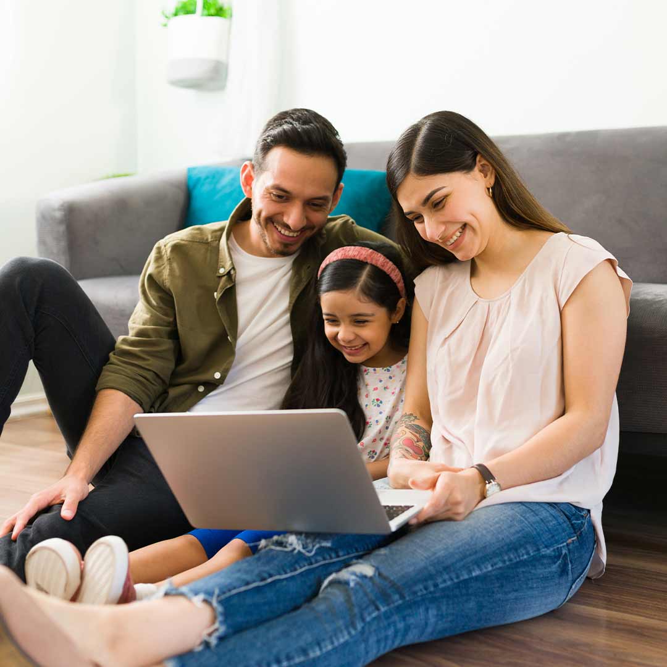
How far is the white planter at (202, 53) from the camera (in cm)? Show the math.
Endpoints: (199, 15), (199, 91)
Physical span ≈ 26.5 cm
Span in pixels = 91 - 15 = 76 px
Focal length ≈ 820 px
Distance = focal length · physical span / span in pixels = 820 · 26.5 / 76 = 285.9 cm
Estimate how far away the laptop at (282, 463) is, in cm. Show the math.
Endpoints: (171, 489), (427, 491)
Physical span ≈ 32.2 cm
Span in pixels = √((427 - 171)² + (491 - 489)²) = 256 px
Distance = focal length · physical span / span in pixels = 820 · 32.2 / 256 = 103.1 cm
